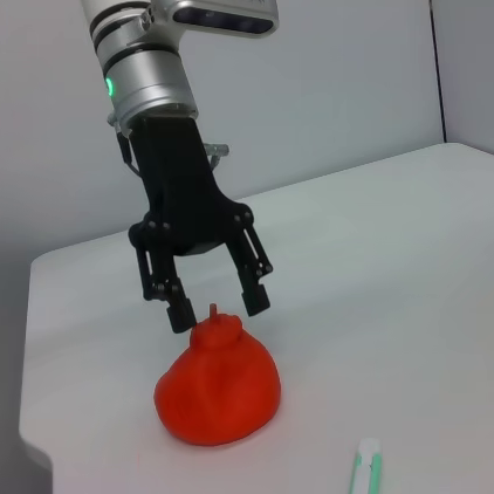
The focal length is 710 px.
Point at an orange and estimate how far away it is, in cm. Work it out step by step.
Pixel: (217, 382)
Edge pixels: (186, 442), (255, 339)
Size in the image = √((255 - 186)² + (442 - 339)²) = 124 px
Actual size ≈ 7.9 cm
Depth = focal length · actual size / size in the image = 710 · 7.9 / 124 = 45.2 cm
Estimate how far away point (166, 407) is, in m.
0.468
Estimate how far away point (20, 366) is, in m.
0.916
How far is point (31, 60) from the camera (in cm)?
81.1
